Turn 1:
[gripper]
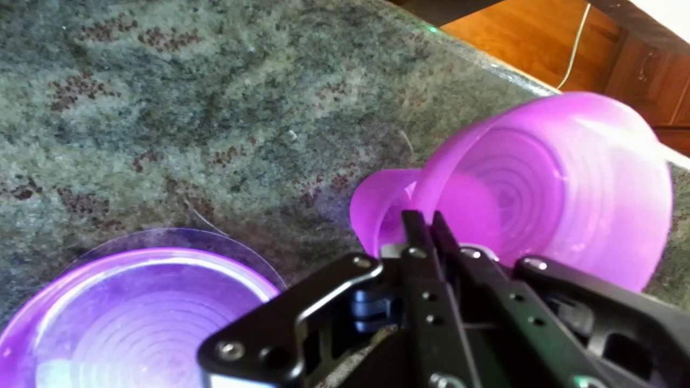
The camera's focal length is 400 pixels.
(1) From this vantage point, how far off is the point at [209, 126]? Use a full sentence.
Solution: The distance between the lens and the point at [209, 126] is 0.250 meters.
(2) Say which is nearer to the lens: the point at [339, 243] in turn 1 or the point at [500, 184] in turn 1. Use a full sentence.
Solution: Weighing the point at [339, 243] in turn 1 against the point at [500, 184] in turn 1 for camera distance, the nearer is the point at [500, 184] in turn 1.
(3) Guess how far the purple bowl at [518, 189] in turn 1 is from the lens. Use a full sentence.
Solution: The camera's distance to the purple bowl at [518, 189] in turn 1 comes out to 0.209 meters.
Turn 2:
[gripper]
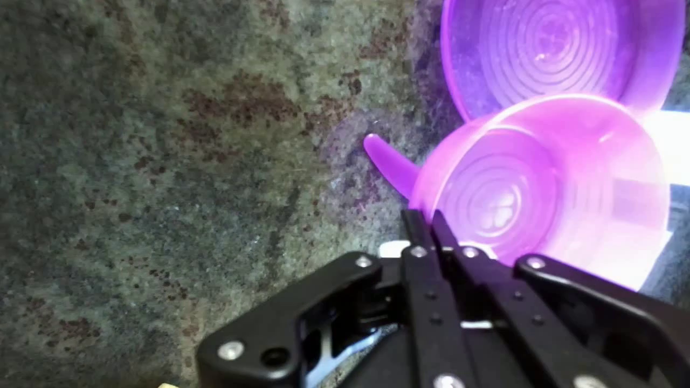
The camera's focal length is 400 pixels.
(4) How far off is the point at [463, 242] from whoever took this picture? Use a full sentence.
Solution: The distance from the camera to the point at [463, 242] is 0.210 meters.
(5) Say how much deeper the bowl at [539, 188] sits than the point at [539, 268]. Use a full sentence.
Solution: From the viewpoint, the bowl at [539, 188] is farther than the point at [539, 268] by approximately 0.093 meters.
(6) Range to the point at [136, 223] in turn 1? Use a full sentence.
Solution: In camera coordinates, the point at [136, 223] in turn 1 has a depth of 0.248 meters.
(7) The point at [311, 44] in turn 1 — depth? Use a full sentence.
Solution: Seen from the camera, the point at [311, 44] in turn 1 lies at a depth of 0.258 meters.
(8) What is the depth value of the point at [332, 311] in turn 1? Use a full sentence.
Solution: The range from the camera to the point at [332, 311] in turn 1 is 0.105 meters.
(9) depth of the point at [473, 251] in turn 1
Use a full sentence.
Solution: The picture puts the point at [473, 251] in turn 1 at a depth of 0.128 meters.
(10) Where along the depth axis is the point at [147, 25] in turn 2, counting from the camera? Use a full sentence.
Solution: The distance from the camera to the point at [147, 25] in turn 2 is 0.204 meters.
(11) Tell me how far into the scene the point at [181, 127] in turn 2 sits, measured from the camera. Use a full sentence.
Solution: Looking through the camera, the point at [181, 127] in turn 2 is about 0.217 meters away.
